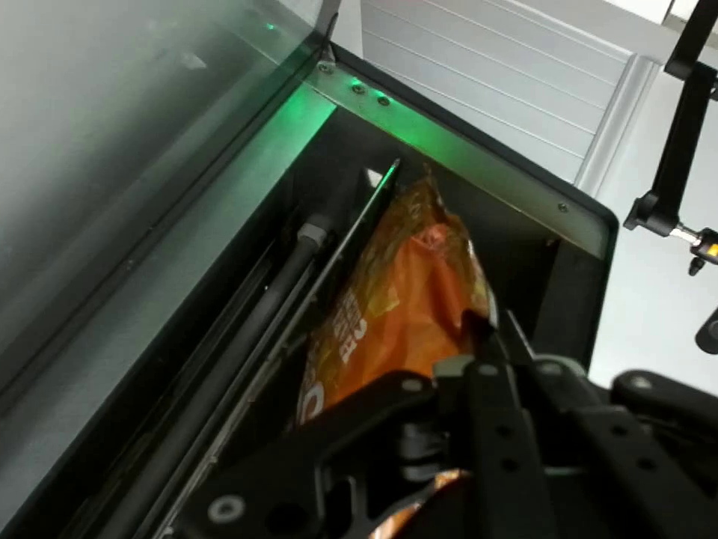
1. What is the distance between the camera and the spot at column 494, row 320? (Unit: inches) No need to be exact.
Estimated at 6 inches.
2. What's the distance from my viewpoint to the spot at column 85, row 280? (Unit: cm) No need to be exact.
Approximately 18 centimeters.
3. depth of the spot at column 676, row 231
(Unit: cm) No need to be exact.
Approximately 49 centimeters.
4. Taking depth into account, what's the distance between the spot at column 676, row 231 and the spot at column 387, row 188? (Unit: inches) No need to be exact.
It comes to 14 inches.
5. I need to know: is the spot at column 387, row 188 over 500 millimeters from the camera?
Nope.
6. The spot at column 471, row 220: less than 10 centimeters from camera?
Nope.
